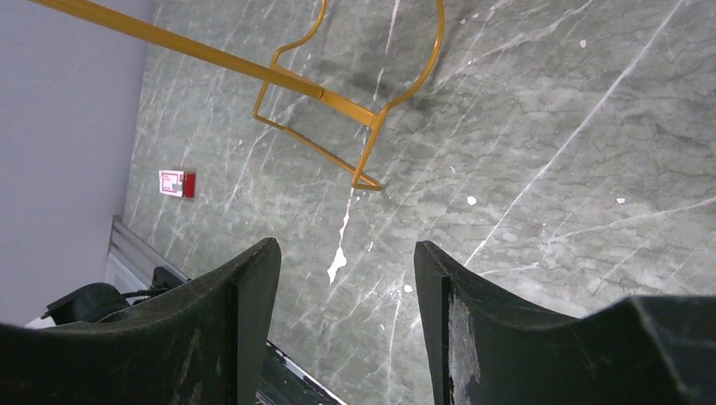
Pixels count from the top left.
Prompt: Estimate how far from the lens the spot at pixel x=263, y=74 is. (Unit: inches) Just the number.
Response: 11.2

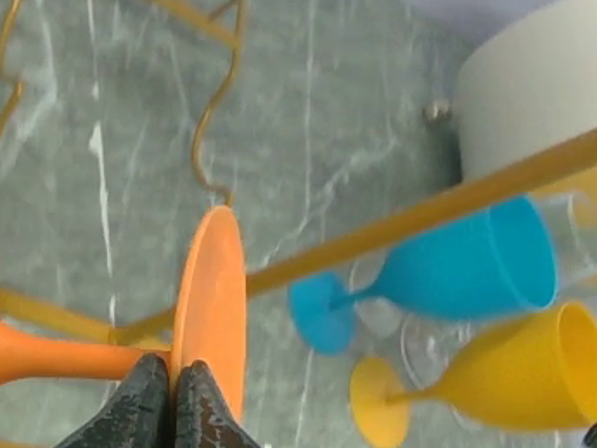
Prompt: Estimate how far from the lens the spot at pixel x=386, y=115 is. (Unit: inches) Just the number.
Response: 29.6

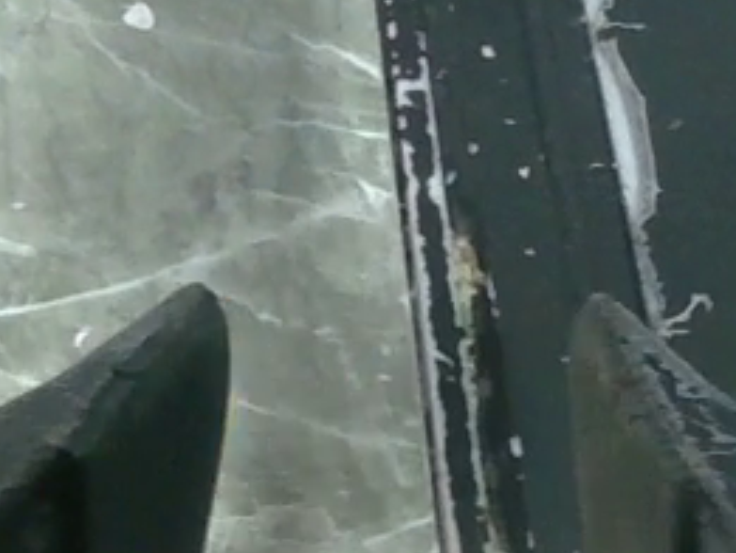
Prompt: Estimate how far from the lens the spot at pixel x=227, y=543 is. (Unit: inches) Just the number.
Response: 12.2

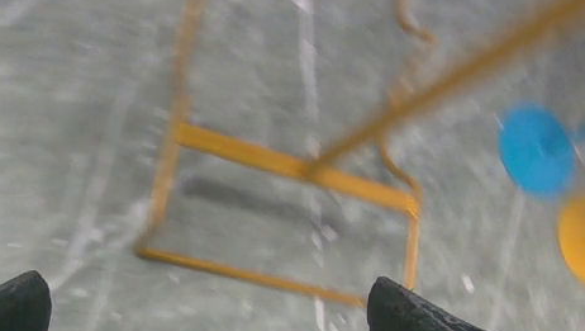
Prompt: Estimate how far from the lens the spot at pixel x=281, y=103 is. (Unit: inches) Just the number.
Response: 14.2

